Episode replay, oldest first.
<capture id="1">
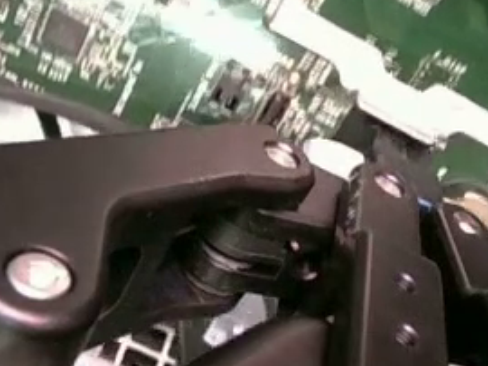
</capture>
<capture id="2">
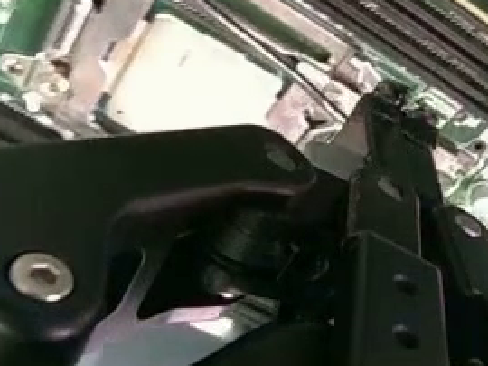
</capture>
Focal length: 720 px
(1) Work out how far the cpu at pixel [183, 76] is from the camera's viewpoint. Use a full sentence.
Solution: The range from the camera to the cpu at pixel [183, 76] is 202mm.
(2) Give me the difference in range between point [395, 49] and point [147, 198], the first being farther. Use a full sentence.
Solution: Behind point [147, 198], at a greater camera distance, sits point [395, 49], by 96mm.
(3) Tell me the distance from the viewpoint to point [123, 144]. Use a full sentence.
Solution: The z-distance from the camera to point [123, 144] is 99mm.
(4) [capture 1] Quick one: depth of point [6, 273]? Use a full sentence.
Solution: The z-distance from the camera to point [6, 273] is 71mm.
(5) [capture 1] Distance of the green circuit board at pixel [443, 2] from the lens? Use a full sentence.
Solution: In camera coordinates, the green circuit board at pixel [443, 2] has a depth of 179mm.
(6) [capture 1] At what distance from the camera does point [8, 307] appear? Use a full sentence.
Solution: The depth at point [8, 307] is 68mm.
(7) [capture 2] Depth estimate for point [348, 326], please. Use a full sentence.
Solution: The depth at point [348, 326] is 81mm.
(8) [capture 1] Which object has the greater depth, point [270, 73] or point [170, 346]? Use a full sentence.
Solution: Of point [270, 73] and point [170, 346], the more distant from the viewpoint is point [170, 346].
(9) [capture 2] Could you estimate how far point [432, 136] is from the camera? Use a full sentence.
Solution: Along the camera's viewing axis, point [432, 136] is 150mm out.
